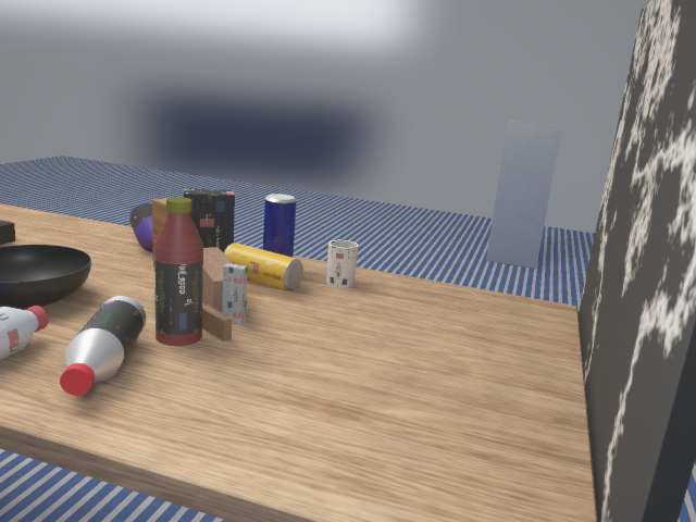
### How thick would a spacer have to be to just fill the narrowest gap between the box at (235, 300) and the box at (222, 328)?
2 cm

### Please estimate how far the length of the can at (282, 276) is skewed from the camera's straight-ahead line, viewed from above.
61°

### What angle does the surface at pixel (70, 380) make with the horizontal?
90°

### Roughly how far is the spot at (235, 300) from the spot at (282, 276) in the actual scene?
14 cm

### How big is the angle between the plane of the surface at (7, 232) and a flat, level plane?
90°

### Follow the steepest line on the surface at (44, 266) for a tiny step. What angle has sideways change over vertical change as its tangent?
41°

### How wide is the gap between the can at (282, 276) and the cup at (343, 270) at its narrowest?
5 cm

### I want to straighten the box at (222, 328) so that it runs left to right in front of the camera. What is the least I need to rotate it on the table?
45°

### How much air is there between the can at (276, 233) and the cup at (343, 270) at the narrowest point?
6 cm

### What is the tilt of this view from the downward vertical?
73°

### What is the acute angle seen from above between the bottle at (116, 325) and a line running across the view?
86°

